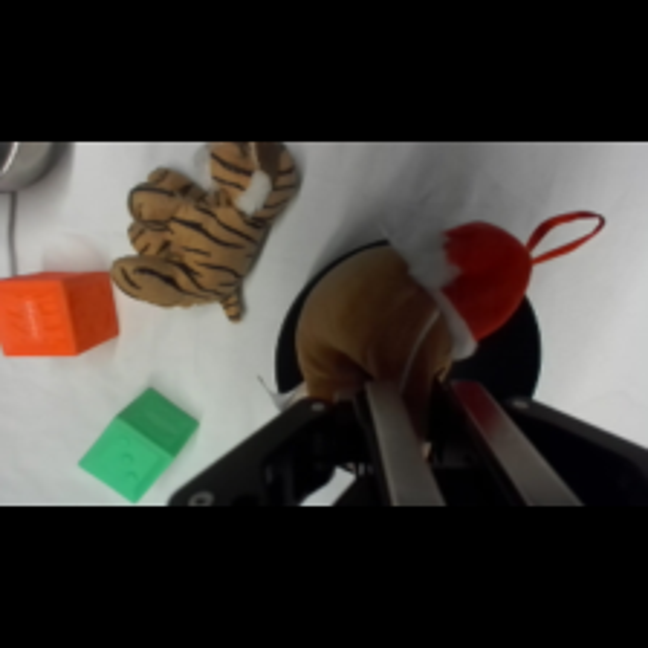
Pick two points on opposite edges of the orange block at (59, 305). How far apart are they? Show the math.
Real span ~ 5.7 cm
Edges: (59, 273), (59, 354)
Apparent span = 354 - 273 = 81 px
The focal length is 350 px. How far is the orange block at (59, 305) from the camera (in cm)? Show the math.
Depth = focal length * real span / apparent span = 350 * 5.7 / 81 = 24.6 cm
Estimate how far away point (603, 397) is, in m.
0.300
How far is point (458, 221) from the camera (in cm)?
26.8
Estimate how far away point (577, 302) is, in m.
0.281
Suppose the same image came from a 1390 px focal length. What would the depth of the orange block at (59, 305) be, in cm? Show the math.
Depth = focal length * real span / apparent span = 1390 * 5.7 / 81 = 97.8 cm
